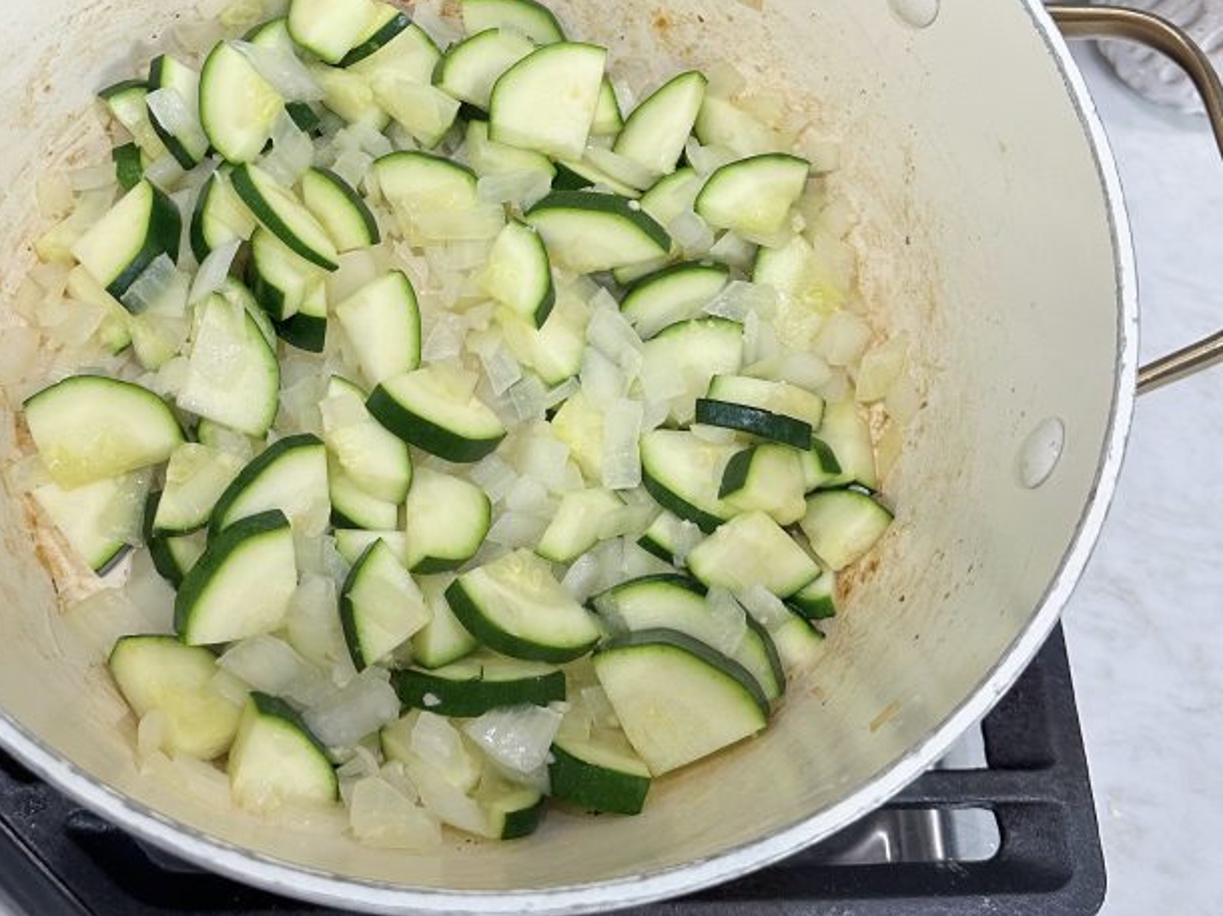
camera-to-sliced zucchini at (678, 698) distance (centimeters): 54
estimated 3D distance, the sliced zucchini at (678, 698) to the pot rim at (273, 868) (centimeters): 12
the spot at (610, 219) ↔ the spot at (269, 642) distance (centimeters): 13
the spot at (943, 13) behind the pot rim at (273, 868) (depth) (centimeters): 12
